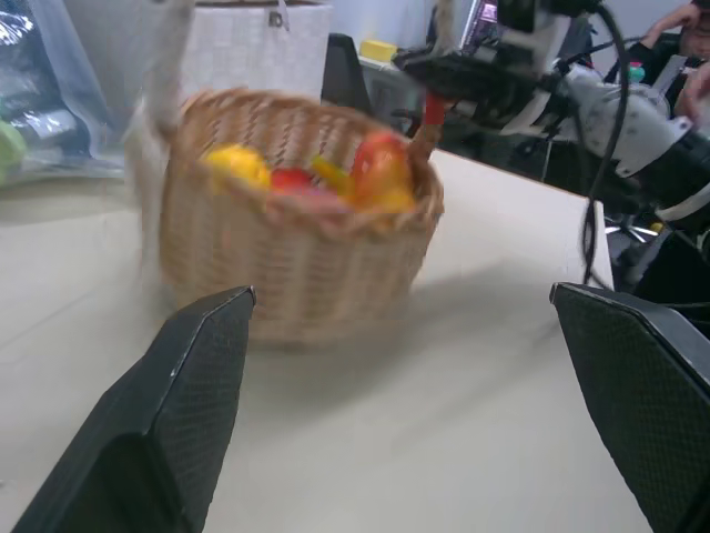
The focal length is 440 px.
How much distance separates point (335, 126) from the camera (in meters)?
0.370

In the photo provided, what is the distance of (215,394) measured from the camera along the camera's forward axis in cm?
7.5

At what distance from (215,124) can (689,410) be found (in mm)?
316

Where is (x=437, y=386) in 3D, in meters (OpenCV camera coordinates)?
(0.056, 0.081, 0.296)

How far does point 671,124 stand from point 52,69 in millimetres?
499

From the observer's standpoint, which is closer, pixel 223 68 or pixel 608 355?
pixel 608 355

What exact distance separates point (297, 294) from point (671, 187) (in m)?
0.290

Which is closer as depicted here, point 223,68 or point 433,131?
point 433,131

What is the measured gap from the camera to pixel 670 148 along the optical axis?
0.313 m

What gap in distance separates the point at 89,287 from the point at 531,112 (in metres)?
0.335

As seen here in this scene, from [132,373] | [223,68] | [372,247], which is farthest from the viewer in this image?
[223,68]

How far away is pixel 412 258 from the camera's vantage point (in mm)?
273

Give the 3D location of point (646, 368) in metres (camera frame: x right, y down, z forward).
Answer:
(0.047, 0.016, 0.070)

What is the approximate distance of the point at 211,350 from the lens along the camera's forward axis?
0.075 m

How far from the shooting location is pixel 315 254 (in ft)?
0.745

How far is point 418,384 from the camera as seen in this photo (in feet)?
0.966

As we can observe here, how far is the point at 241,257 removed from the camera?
230mm

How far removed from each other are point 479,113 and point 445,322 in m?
0.160

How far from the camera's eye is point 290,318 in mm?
254

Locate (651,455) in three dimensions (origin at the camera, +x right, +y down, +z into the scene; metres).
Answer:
(0.046, 0.029, 0.068)

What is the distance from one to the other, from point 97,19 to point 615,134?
449 millimetres

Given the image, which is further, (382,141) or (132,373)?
(382,141)

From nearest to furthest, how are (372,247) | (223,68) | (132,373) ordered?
1. (132,373)
2. (372,247)
3. (223,68)
